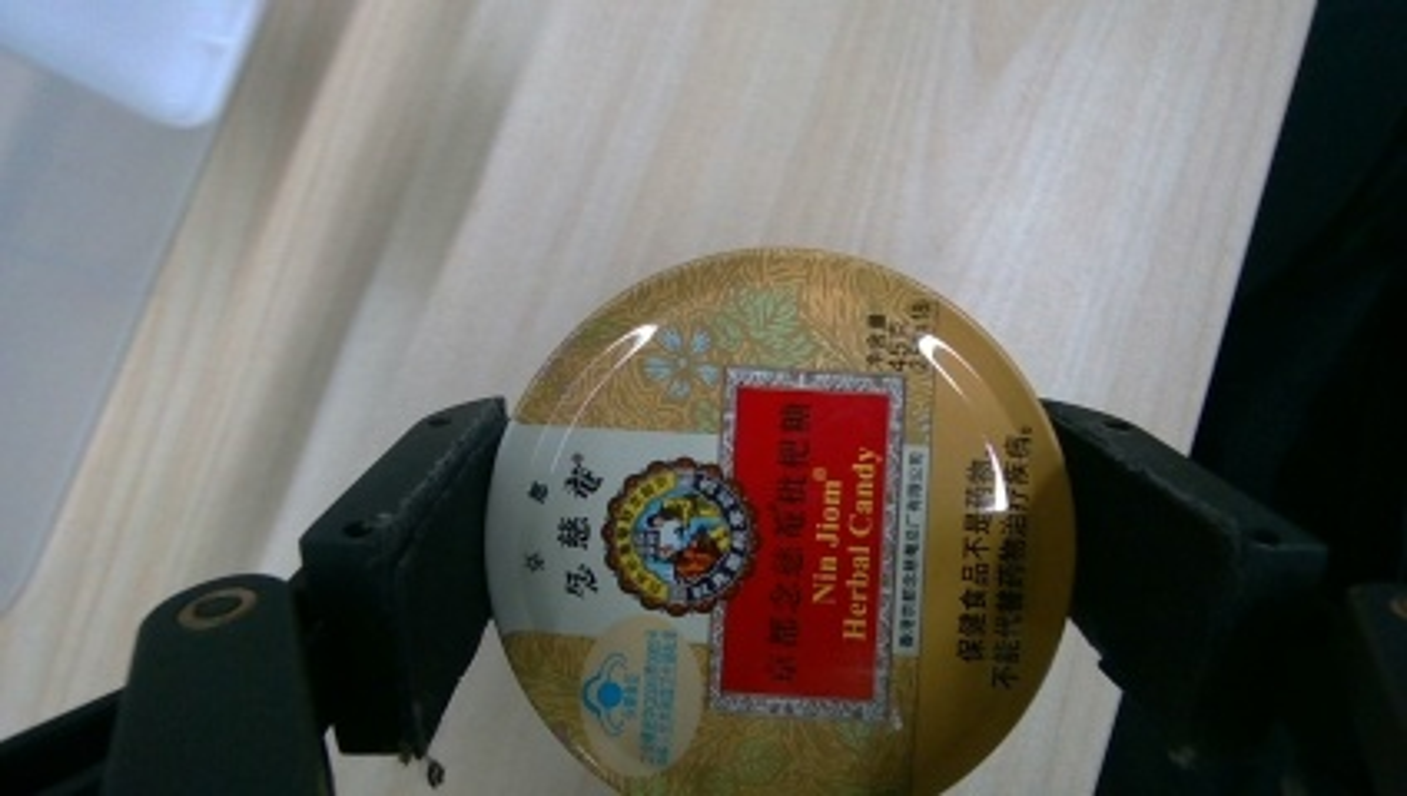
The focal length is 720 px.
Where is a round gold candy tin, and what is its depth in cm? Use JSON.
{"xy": [784, 525], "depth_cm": 8.0}
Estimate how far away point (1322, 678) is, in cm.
6.4
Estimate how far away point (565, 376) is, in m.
0.082
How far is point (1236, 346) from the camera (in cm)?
23.4
